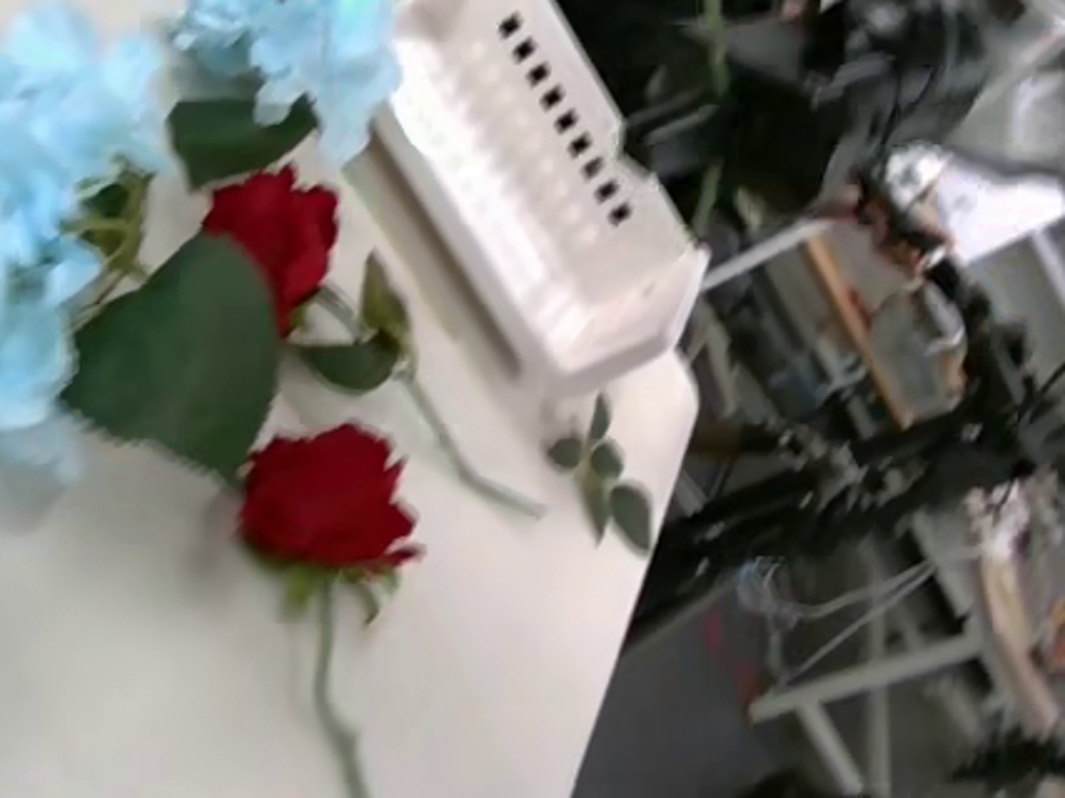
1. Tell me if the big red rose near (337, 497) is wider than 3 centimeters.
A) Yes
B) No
A)
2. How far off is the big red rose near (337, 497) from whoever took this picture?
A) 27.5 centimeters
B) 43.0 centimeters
B)
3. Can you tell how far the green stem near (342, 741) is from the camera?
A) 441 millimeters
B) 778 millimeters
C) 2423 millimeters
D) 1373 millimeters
A)
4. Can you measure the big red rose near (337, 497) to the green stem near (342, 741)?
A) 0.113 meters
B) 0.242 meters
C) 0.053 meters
A)
